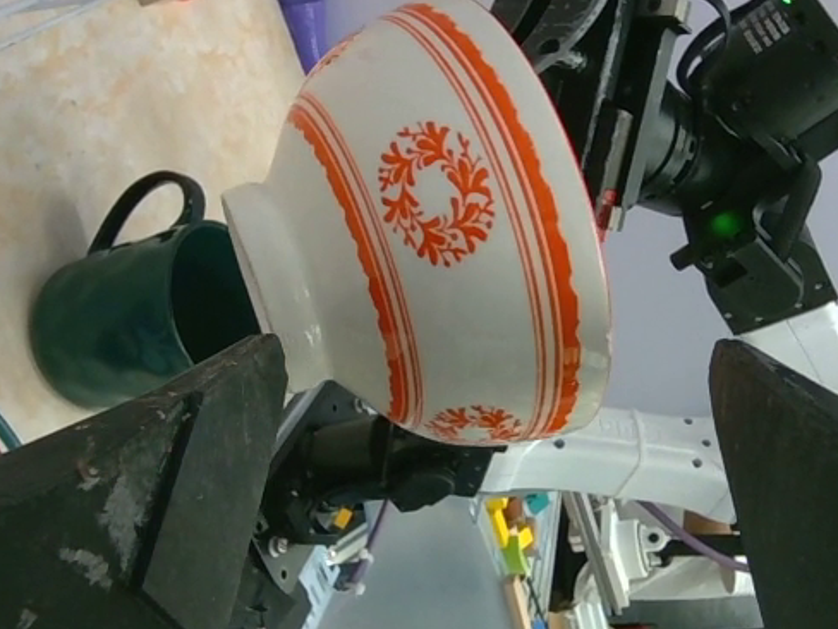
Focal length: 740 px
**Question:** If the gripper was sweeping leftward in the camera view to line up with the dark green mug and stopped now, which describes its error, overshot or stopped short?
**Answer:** stopped short

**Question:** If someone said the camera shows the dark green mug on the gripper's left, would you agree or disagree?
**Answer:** agree

